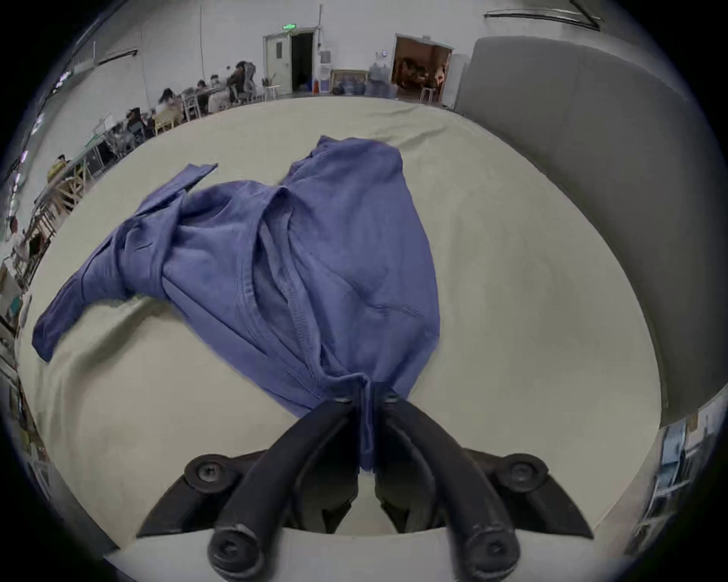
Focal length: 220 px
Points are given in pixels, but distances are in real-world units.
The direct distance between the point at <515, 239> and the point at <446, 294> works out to 14.6 cm.
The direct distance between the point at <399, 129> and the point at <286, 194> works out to 35.3 cm.
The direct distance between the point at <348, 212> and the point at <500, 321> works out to 20.3 cm.
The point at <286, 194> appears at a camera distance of 25.3 cm.
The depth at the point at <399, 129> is 41.2 cm.
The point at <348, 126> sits 39.2 cm from the camera.
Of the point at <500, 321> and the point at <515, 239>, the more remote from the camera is the point at <515, 239>.
